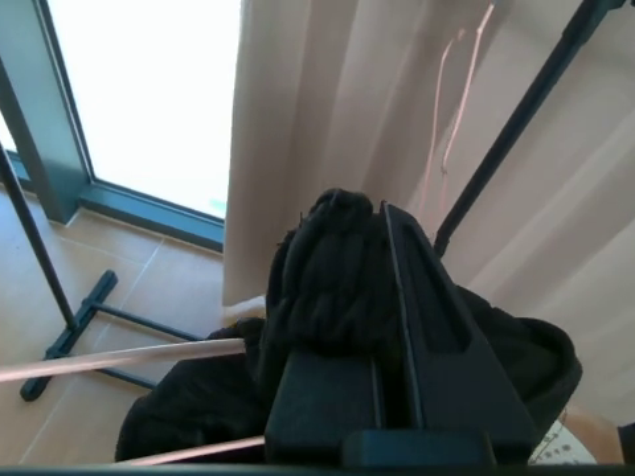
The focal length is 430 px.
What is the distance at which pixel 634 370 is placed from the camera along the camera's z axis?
3.459 feet

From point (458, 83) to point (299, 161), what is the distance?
0.362 metres

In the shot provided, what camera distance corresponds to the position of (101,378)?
115.4cm

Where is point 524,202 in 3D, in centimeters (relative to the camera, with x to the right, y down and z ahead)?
(40.2, -6.8, 80.6)

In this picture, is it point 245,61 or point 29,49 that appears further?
point 29,49

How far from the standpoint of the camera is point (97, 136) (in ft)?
4.468

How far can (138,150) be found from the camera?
1.347 m

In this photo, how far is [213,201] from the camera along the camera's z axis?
4.667ft

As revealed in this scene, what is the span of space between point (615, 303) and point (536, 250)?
0.779 feet

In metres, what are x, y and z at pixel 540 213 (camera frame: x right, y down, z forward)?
(0.438, -0.048, 0.813)

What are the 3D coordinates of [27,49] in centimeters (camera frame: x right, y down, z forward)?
(-73.1, -47.6, 110.6)

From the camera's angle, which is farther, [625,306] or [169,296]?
[169,296]

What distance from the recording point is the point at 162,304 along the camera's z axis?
1.326 metres

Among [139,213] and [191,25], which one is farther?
[139,213]

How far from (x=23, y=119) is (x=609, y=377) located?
5.641 feet

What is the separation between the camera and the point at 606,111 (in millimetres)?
637

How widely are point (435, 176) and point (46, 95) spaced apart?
107.9cm

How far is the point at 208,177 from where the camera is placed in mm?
1347

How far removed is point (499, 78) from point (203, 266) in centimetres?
107.0

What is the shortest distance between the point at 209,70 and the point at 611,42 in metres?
0.843

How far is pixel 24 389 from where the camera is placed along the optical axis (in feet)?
3.568
